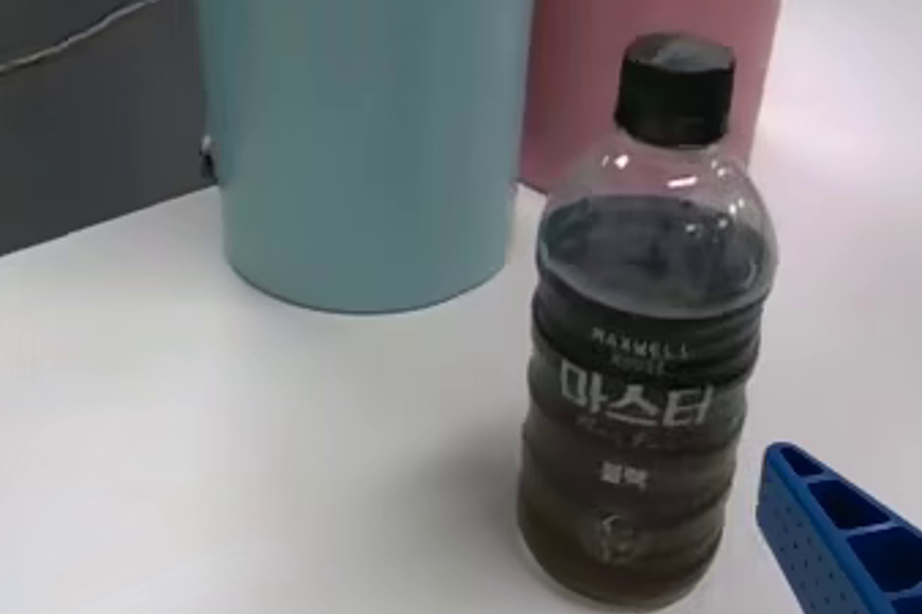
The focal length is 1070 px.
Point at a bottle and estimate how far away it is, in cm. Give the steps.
Position in the image: (645, 339)
Endpoints: (532, 298), (760, 344)
Size in pixels = √((760 − 532)² + (344 − 298)²) = 233 px
True size ≈ 6.7 cm
Depth = focal length × true size ÷ size in pixels = 1070 × 6.7 ÷ 233 = 30.8 cm
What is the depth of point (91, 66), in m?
2.95
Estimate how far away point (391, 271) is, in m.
0.49
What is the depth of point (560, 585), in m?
0.35
